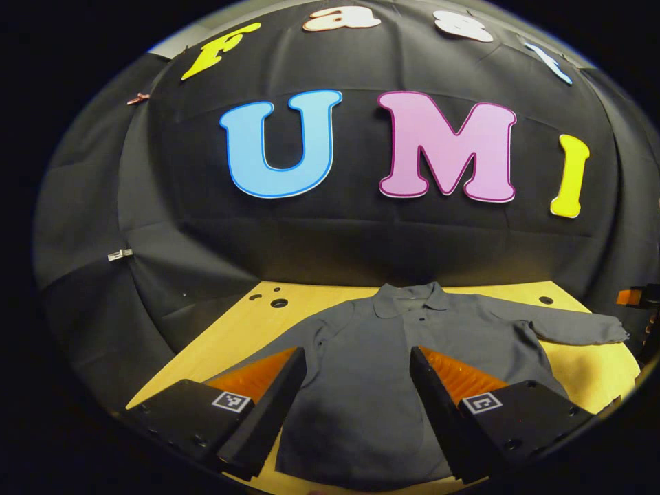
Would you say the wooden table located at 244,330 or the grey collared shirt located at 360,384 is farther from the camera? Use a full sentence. Comparing the grey collared shirt located at 360,384 and the wooden table located at 244,330, the more distant object is the wooden table.
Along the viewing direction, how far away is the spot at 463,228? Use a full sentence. The depth at the spot at 463,228 is 49.1 centimeters.
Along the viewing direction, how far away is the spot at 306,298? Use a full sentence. The spot at 306,298 appears at a camera distance of 61.5 centimeters.
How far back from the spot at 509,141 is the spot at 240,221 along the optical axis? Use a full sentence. The distance from the camera to the spot at 240,221 exceeds that to the spot at 509,141 by 27.0 centimeters.
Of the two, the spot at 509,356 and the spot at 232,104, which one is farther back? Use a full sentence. Of the spot at 509,356 and the spot at 232,104, the more remote from the camera is the spot at 232,104.
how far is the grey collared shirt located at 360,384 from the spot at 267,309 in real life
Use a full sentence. A string stretched from the spot at 267,309 to the grey collared shirt located at 360,384 would measure 35.0 centimeters.
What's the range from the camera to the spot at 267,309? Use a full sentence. The spot at 267,309 has a depth from the camera of 56.3 centimeters.
